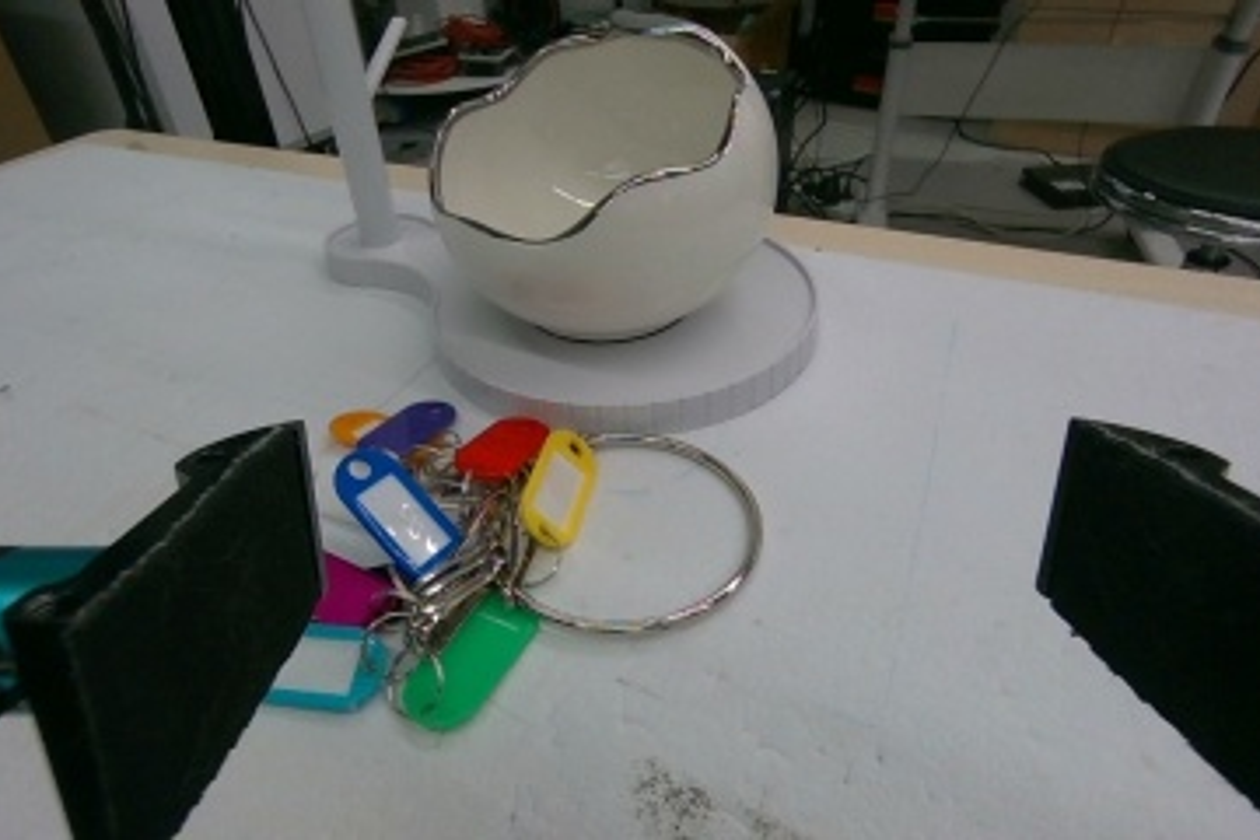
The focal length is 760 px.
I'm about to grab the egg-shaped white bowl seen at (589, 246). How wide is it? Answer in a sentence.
The egg-shaped white bowl seen at (589, 246) is approximately 12.0 centimetres in width.

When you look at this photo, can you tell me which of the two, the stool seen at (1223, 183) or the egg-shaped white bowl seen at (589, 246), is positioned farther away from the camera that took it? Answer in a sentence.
Depth comparison of the stool seen at (1223, 183) and the egg-shaped white bowl seen at (589, 246): the farther is the stool.

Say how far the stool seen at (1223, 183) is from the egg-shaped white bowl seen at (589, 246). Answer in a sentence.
The segment joining the stool seen at (1223, 183) and the egg-shaped white bowl seen at (589, 246) has a length of 98.1 centimetres.

